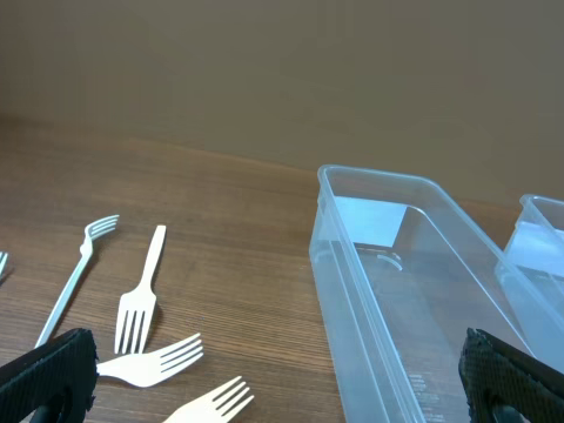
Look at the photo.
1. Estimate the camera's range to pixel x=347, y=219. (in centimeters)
About 42 cm
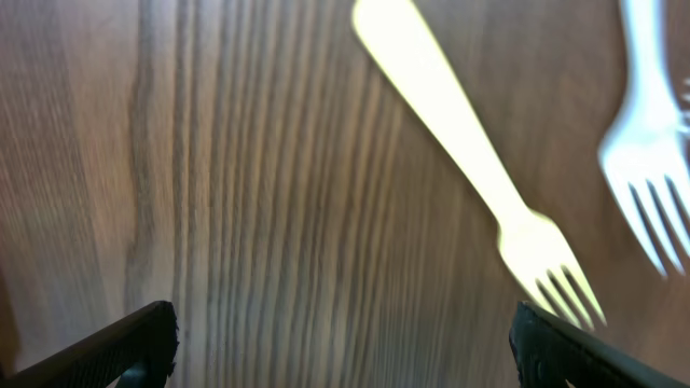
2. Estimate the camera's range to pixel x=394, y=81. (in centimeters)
About 14 cm
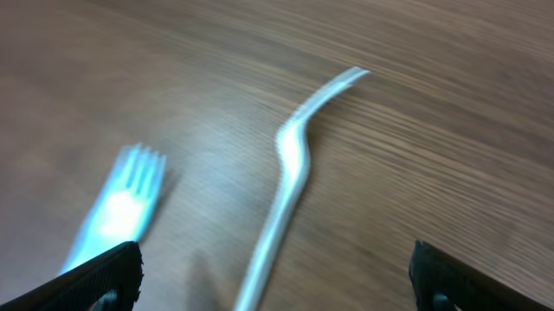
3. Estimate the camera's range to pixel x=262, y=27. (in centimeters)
About 17 cm
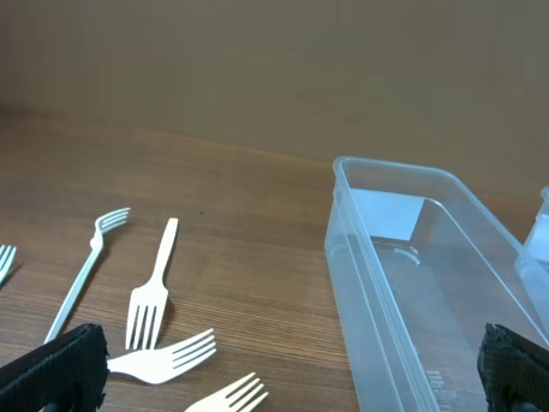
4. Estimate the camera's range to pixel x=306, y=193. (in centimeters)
About 52 cm
